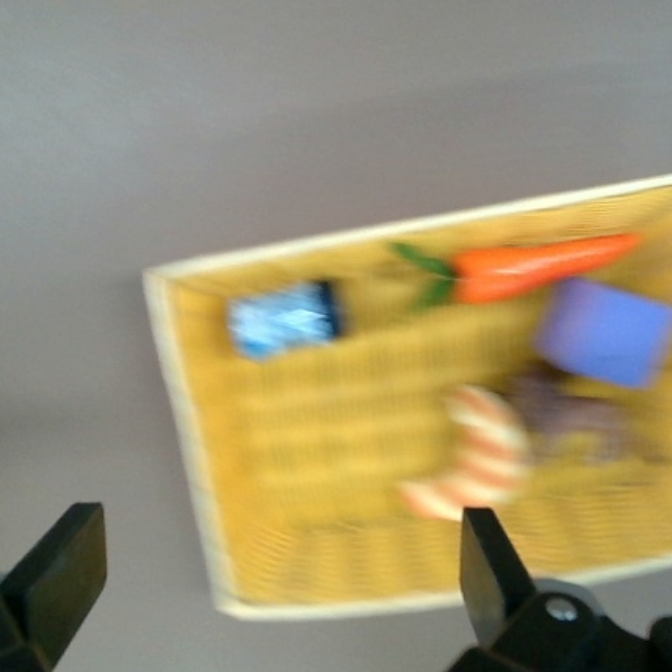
Which way should I jog the tool to line it up with the croissant located at (x=483, y=453), left or right?
Answer: I'm going with right.
How much distance separates the camera from the croissant located at (x=483, y=453)?
Answer: Roughly 473 mm.
